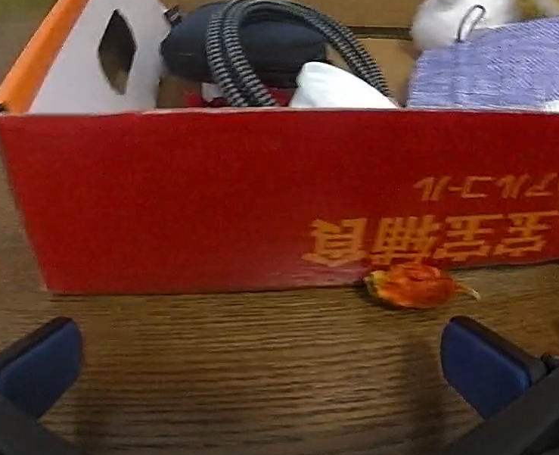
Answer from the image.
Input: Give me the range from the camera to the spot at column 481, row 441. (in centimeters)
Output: Around 7.1 cm.
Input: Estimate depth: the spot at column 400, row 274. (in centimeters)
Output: Depth: 17.9 cm.
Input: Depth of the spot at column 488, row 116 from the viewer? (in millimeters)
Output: Close to 145 mm.
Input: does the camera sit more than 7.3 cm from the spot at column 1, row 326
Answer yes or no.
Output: Yes
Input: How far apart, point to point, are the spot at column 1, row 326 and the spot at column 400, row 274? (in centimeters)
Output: roughly 13.4 cm
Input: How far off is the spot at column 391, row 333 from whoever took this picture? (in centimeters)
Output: Around 17.8 cm.
